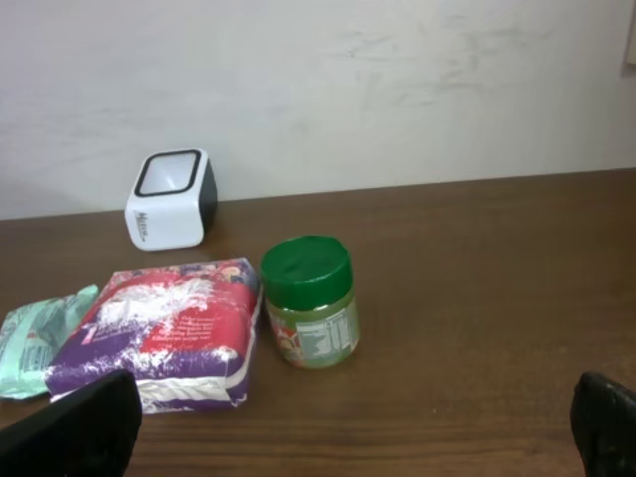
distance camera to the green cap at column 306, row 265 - 0.307 m.
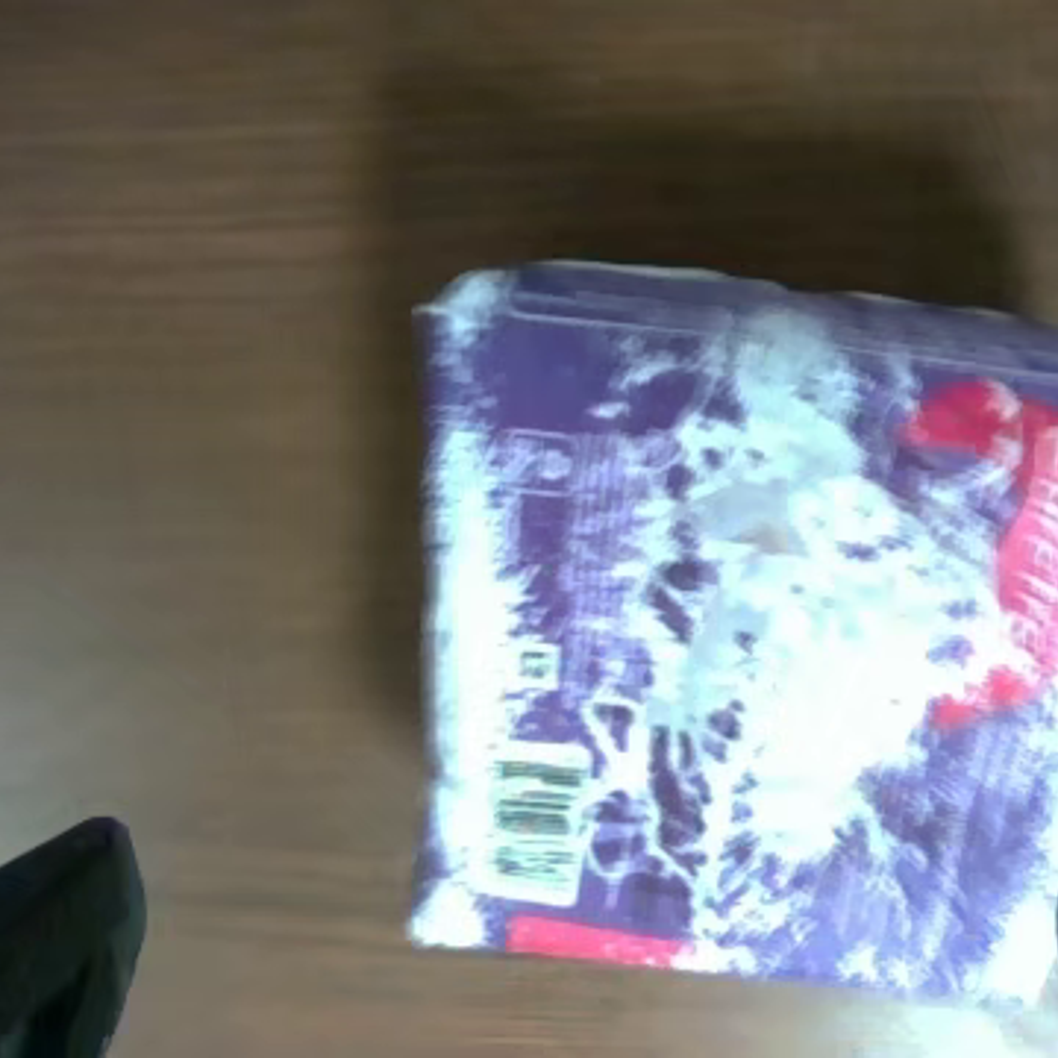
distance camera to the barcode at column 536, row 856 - 0.163 m.
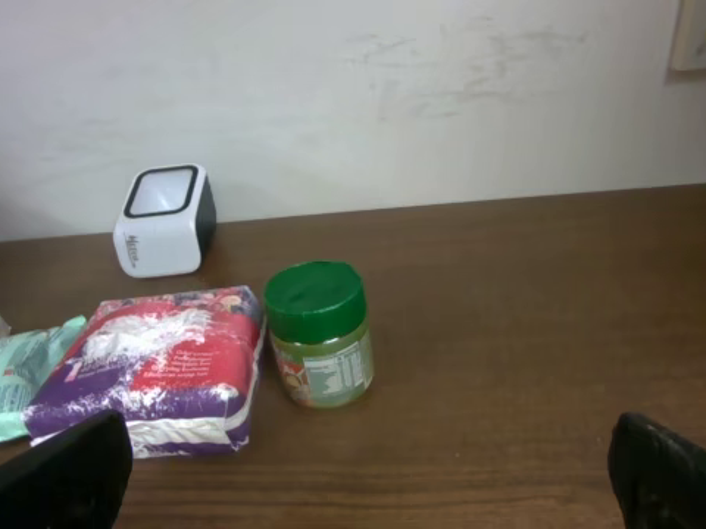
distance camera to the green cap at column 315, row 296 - 0.304 m.
